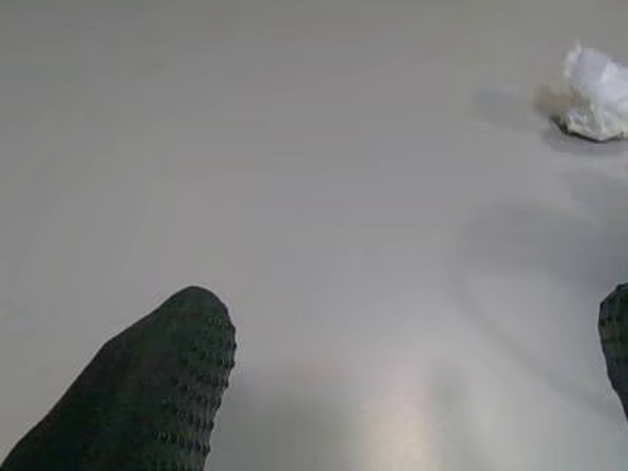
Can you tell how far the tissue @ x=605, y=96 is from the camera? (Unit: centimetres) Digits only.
33

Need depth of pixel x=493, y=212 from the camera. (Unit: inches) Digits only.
11

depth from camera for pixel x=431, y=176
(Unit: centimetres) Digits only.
31

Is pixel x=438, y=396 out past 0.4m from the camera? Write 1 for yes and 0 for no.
0

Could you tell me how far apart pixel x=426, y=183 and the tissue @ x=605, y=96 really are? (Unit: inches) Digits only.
5

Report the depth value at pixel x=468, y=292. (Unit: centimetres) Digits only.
24

